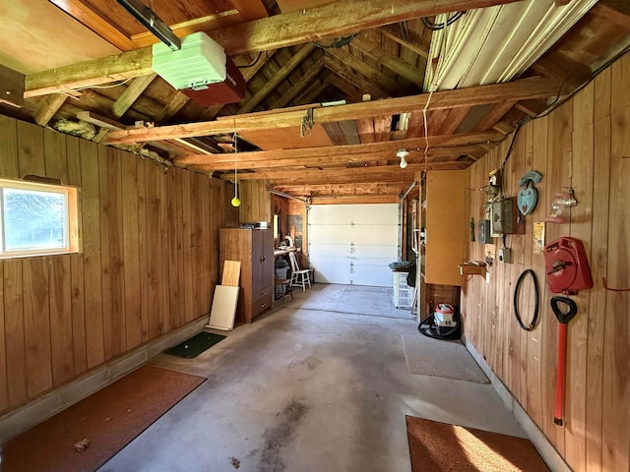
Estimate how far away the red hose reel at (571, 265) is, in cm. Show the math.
Opposite edges: (567, 236), (567, 294)
Actual size ≈ 32.8 cm
Size in pixels = 294 − 236 = 58 px
Focal length ≈ 250 px
Depth = focal length × actual size / size in pixels = 250 × 32.8 / 58 = 141.4 cm
